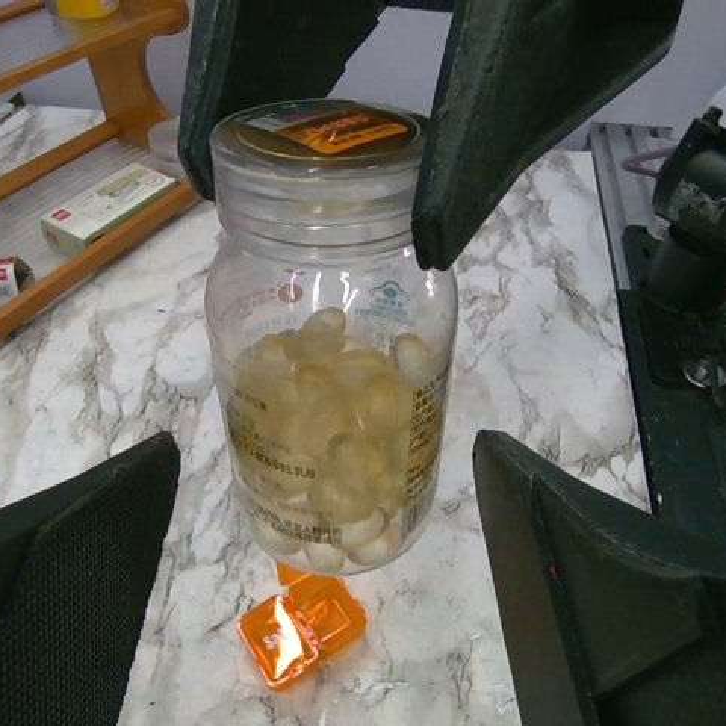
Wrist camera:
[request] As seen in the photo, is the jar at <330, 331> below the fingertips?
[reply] no
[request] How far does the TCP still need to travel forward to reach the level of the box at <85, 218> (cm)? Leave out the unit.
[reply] 34.7
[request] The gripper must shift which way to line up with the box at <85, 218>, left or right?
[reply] left
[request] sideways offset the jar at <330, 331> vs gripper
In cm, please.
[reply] right by 0.3
